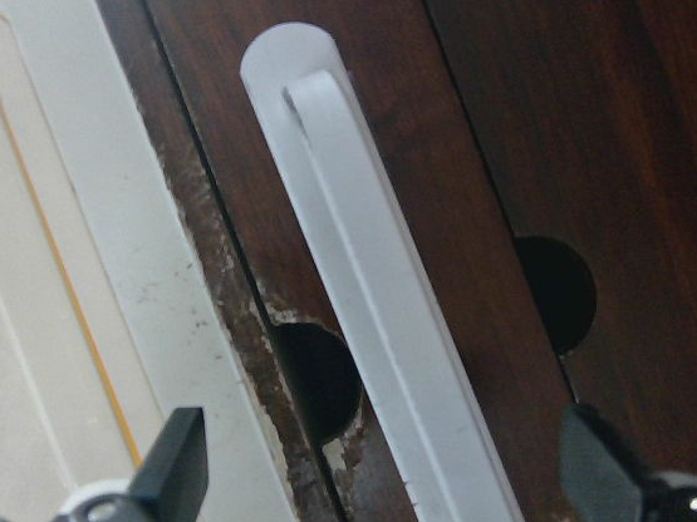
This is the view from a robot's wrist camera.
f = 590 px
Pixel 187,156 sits 179 mm from the camera.
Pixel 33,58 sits 181 mm from the camera.
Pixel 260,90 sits 173 mm from the camera.
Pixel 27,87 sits 181 mm from the camera.
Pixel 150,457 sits 112 mm from the camera.
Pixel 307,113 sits 145 mm from the camera.
